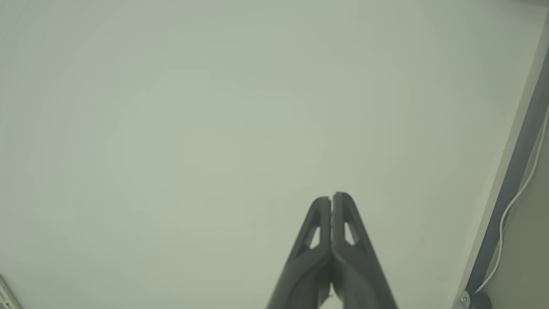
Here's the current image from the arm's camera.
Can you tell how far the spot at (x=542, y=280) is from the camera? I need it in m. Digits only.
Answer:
0.604
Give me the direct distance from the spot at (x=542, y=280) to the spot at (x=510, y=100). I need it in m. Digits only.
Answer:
0.399
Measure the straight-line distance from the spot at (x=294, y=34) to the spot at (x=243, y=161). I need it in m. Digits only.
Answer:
0.276
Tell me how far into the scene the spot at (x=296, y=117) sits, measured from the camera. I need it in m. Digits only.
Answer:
0.677
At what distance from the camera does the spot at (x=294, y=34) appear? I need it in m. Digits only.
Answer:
0.616
